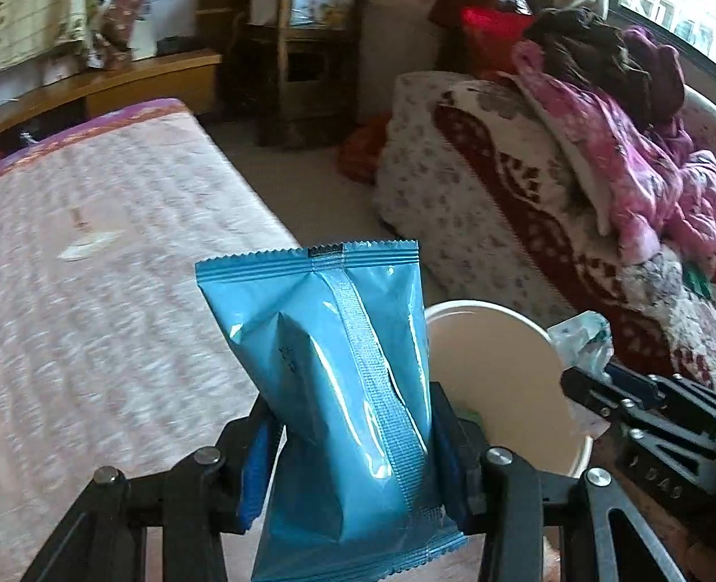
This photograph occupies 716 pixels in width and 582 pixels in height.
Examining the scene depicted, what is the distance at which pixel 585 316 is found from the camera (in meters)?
0.176

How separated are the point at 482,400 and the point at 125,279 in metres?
0.495

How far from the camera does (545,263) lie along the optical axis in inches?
22.61

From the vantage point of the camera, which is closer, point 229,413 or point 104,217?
point 229,413

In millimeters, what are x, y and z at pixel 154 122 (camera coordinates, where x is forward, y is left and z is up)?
(454, 331, 281)

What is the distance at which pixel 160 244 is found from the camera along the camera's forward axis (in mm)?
276

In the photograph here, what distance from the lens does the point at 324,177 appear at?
4.013ft

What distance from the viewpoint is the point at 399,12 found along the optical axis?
1.145m

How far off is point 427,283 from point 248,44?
1.219 m

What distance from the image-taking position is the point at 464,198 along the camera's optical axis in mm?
726

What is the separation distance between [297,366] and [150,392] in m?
0.162

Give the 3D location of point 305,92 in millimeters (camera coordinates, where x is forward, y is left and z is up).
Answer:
(1182, 199, 767)

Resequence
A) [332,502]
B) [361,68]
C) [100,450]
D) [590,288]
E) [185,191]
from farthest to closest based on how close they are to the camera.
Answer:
1. [361,68]
2. [590,288]
3. [185,191]
4. [100,450]
5. [332,502]

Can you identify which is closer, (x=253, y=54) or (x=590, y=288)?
(x=590, y=288)

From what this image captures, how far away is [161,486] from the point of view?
66 mm

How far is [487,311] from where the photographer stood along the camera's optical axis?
0.414 metres

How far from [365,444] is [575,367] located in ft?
0.475

